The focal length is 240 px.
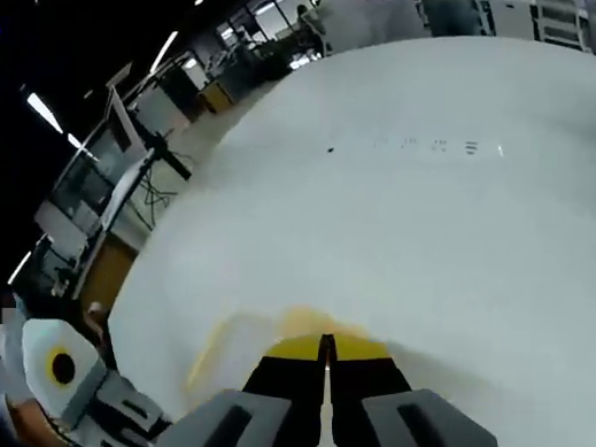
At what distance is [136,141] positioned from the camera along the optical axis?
22.94 inches

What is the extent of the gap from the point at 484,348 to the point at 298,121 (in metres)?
0.53

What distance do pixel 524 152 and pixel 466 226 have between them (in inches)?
5.51

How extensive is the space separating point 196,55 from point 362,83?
19.750ft

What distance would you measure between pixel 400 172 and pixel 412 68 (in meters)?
0.36

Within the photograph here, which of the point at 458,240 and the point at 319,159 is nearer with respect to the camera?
the point at 458,240

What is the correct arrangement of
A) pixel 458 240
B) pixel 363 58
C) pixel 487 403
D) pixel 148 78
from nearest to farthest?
pixel 487 403 < pixel 458 240 < pixel 363 58 < pixel 148 78

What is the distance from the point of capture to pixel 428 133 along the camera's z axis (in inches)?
11.23

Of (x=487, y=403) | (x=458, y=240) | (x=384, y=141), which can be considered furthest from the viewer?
(x=384, y=141)

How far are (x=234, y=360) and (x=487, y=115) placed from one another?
465 millimetres

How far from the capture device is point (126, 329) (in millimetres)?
420

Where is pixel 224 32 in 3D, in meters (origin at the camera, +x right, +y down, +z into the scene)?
(-1.841, -4.388, 4.172)

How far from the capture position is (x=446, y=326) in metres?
0.15

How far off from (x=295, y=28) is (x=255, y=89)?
160.1 cm

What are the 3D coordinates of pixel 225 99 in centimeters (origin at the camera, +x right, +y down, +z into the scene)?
(-156.1, -256.8, 445.8)

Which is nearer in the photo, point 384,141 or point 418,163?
point 418,163

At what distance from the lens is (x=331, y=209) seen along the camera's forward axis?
298 millimetres

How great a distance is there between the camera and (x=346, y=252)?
0.25 meters

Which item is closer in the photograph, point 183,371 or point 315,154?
point 183,371

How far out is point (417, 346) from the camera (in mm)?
159

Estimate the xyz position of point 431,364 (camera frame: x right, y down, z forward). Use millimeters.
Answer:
(100, 110, 143)

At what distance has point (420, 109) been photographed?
1.068 ft

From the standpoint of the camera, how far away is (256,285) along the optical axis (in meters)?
0.29
